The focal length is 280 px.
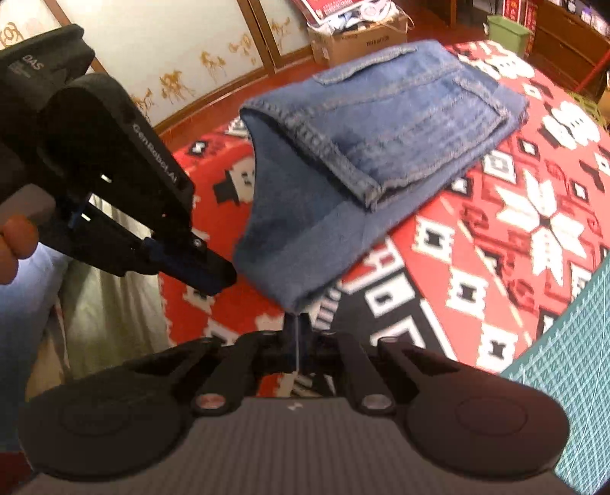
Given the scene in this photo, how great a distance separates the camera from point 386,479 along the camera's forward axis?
3.3 cm

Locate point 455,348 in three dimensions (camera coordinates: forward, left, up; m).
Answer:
(0.149, -0.101, -0.062)

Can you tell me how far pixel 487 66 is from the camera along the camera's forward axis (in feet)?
0.83

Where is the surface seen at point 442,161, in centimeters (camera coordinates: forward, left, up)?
(17.8, -10.7, 6.4)

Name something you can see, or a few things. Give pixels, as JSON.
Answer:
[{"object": "teal cutting mat", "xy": [572, 365]}]

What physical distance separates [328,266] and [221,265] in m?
0.07

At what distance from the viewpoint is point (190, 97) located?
120.0 cm

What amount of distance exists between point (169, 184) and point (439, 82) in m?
0.25

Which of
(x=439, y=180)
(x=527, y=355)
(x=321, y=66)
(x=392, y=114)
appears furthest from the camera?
(x=321, y=66)

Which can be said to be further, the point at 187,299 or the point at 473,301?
the point at 187,299

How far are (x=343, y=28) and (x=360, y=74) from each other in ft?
3.52

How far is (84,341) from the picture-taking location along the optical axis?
0.25 metres

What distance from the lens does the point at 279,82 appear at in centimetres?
121.7

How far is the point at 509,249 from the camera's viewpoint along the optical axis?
0.536ft

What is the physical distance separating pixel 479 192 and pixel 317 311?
0.517ft

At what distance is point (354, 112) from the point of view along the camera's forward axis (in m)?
0.21

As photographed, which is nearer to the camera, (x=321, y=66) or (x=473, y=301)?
(x=473, y=301)

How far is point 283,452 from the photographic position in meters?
0.04
